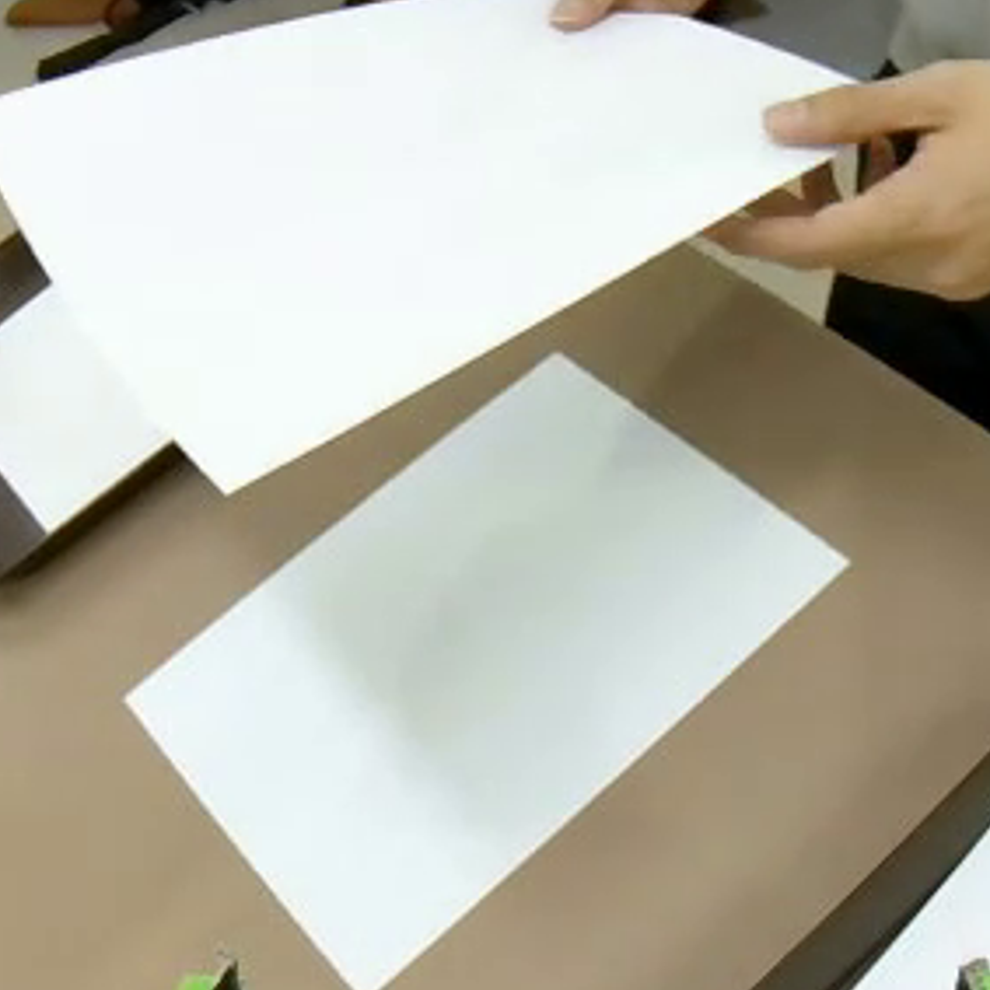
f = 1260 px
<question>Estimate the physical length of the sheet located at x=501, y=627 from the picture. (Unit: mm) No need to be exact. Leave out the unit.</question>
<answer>290</answer>
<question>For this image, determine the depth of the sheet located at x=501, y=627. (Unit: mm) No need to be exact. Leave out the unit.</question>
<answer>591</answer>
